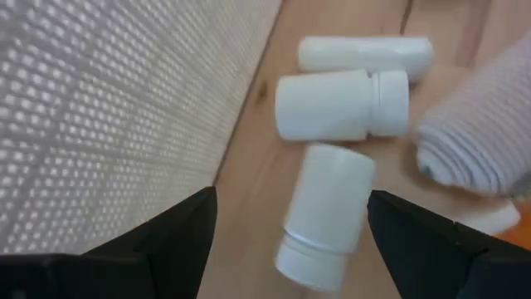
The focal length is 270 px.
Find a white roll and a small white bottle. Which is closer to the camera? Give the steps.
White roll: pixel (364, 54), depth ≈ 15.8 cm
Small white bottle: pixel (326, 213), depth ≈ 13.7 cm
Depths: 13.7 < 15.8
Closer to the camera: small white bottle
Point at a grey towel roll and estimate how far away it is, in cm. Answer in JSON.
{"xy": [486, 142], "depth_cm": 11.9}
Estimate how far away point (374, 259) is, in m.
0.157
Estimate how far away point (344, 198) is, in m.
0.137
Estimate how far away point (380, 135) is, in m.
0.158
